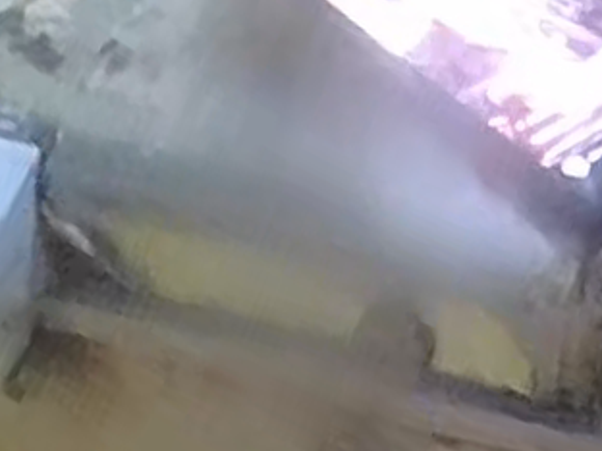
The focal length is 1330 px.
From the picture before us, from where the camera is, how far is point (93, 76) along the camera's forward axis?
1.483 ft

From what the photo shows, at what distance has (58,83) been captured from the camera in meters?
0.449

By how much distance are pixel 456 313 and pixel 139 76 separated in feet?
0.450

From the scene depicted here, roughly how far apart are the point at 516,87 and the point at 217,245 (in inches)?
4.17

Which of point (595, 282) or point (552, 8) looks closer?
point (595, 282)

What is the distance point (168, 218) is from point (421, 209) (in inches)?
3.33

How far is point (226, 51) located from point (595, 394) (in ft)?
0.540

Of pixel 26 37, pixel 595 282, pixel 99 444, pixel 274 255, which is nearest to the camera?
pixel 595 282

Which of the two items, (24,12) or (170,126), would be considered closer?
(170,126)

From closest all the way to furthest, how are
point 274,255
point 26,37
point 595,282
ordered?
point 595,282
point 274,255
point 26,37

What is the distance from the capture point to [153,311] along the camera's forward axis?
0.456 metres

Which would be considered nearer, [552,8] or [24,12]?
[552,8]

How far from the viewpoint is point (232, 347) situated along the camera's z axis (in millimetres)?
453

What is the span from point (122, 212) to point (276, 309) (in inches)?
2.31

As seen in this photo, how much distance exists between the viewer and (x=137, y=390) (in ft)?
1.634

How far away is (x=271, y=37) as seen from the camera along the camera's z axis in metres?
0.438

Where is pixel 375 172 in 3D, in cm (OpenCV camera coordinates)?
(2.2, -1.6, 39.5)

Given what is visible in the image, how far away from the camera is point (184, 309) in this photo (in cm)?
44.9

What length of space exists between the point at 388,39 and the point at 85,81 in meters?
0.105

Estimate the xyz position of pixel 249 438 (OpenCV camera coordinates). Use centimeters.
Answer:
(-1.8, 7.7, 49.0)

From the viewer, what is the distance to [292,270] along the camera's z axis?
0.413m

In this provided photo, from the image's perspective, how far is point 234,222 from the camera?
412 mm

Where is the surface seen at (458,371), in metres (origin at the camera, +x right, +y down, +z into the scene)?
(0.048, 0.045, 0.411)
